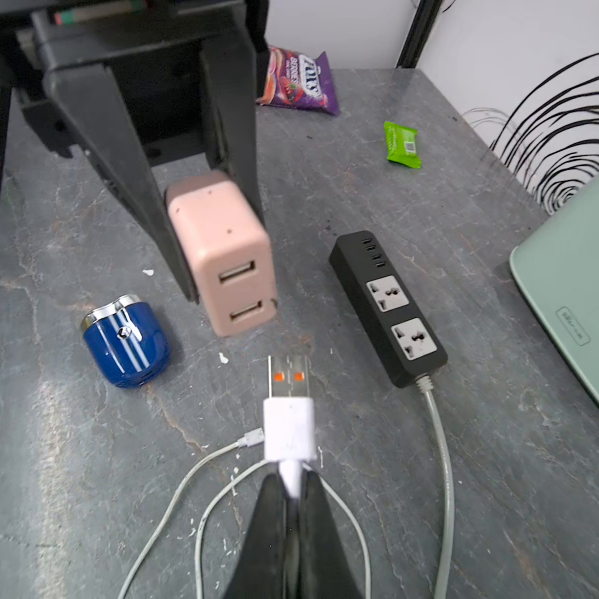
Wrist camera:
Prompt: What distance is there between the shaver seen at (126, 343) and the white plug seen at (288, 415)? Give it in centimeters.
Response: about 21.9 centimeters

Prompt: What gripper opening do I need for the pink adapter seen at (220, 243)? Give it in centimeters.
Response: about 2.6 centimeters

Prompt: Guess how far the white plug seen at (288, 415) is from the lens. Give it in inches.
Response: about 3.7 inches

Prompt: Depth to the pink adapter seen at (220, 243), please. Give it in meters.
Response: about 0.101 meters

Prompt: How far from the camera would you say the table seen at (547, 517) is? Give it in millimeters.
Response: about 286 millimeters

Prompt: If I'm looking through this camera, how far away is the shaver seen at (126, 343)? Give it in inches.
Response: about 10.6 inches

